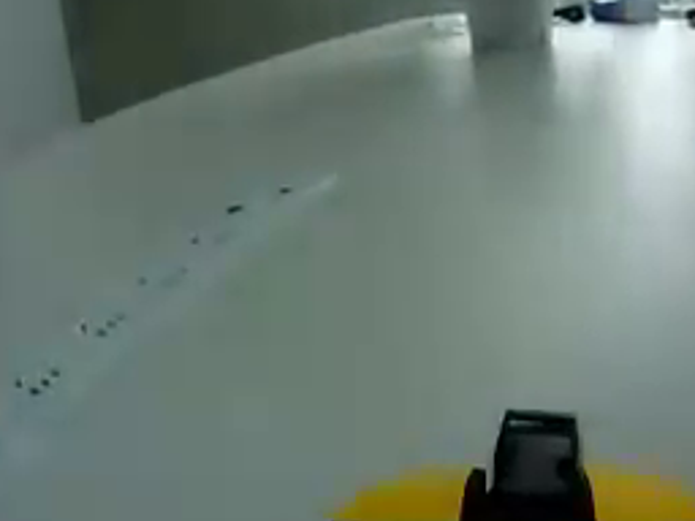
Which has more distance from the camera: the long flat white power strip at pixel (96, 348) or the small black buckle at pixel (533, 459)?
The long flat white power strip

For point (47, 107) and point (202, 278), whose distance to the camera is larger?
Point (47, 107)

How far from the camera would you say point (210, 118) is? Round it.
66 centimetres

So how far away from us is point (552, 120) in this picture? Round it.
42 centimetres

What's the range from the camera to point (324, 514)? Round it.
14 centimetres

Give me the depth of point (381, 1). Round it.
223 centimetres

How far is it from the small black buckle at pixel (533, 459) over to point (202, 278)? Round it.
20 centimetres

Can you tell how far point (614, 47) is from the camera? Round it.
71 centimetres

